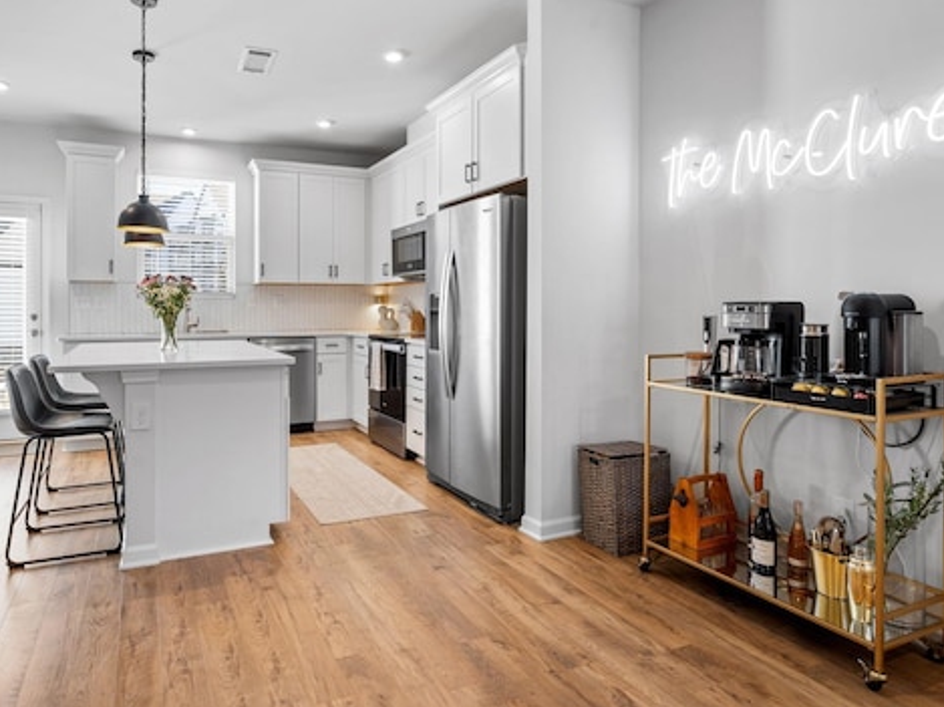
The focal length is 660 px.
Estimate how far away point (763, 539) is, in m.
2.473
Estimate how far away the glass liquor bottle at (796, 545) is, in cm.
241.2
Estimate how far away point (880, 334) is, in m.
2.164
